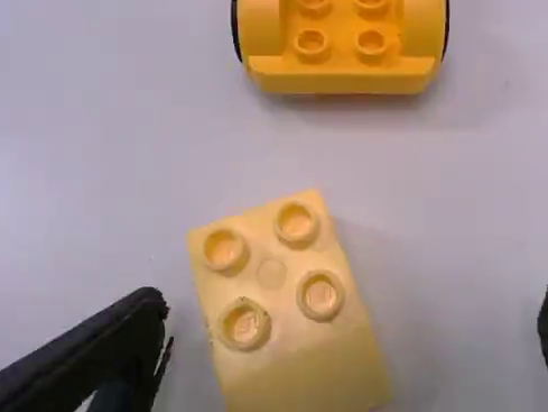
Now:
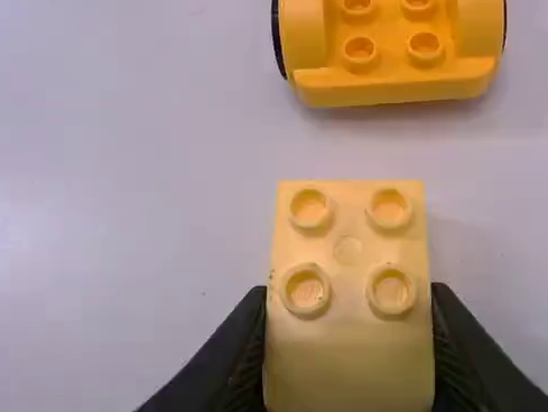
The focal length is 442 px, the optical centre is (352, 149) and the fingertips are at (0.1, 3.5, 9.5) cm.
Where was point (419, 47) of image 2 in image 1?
[366, 44]
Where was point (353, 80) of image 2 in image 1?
[303, 69]
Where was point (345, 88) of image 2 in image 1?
[295, 76]
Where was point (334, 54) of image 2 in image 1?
[288, 44]
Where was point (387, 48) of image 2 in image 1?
[337, 42]
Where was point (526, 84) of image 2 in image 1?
[466, 86]
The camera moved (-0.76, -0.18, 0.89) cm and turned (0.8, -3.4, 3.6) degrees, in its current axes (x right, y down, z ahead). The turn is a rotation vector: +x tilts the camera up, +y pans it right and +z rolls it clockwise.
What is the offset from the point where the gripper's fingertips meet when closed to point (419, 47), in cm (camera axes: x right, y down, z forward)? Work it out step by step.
Match in image 1: (366, 44)
Lens distortion: small
Without the rotation = (366, 44) rotated by (-0.8, 3.4, -3.6) degrees = (386, 49)
Disparity in x = 386 - 419 = -33 px
Pixels from centre = 386 - 352 = 34 px
Depth = (focal length × move right - pixels from centre × move ahead) / disparity = (442 × (-0.76) - 34 × 0.89) / (-33) = (-335.92 - 30.26) / (-33) = -366.18 / (-33) = 11.1 cm
Right of the camera = (x - centre x) × depth / focal length = (419 - 352) × 11.1 / 442 = 1.7 cm
Down from the camera = (y - centre y) × depth / focal length = (47 - 149) × 11.1 / 442 = -2.6 cm
Offset = (right, down, depth) - fingertips = (1.7, -2.6, 11.1) - (0.1, 3.5, 9.5) = (1.6, -6.1, 1.6) cm
Would closing now pinch that exact spot? no
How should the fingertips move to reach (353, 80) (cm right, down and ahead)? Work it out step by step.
Match in image 1: (303, 69)
Lens distortion: small
Without the rotation = (303, 69) rotated by (-0.8, 3.4, -3.6) degrees = (325, 78)
Disparity in x = 325 - 353 = -28 px
Pixels from centre = 325 - 352 = -27 px
Depth = (focal length × move right - pixels from centre × move ahead) / disparity = (442 × (-0.76) - (-27) × 0.89) / (-28) = (-335.92 - (-24.03)) / (-28) = -311.89 / (-28) = 11.1 cm
Right of the camera = (x - centre x) × depth / focal length = (353 - 352) × 11.1 / 442 = 0.0 cm
Down from the camera = (y - centre y) × depth / focal length = (80 - 149) × 11.1 / 442 = -1.7 cm
Offset = (right, down, depth) - fingertips = (0.0, -1.7, 11.1) - (0.1, 3.5, 9.5) = (-0.1, -5.2, 1.6) cm
Would closing now pinch that exact spot? no
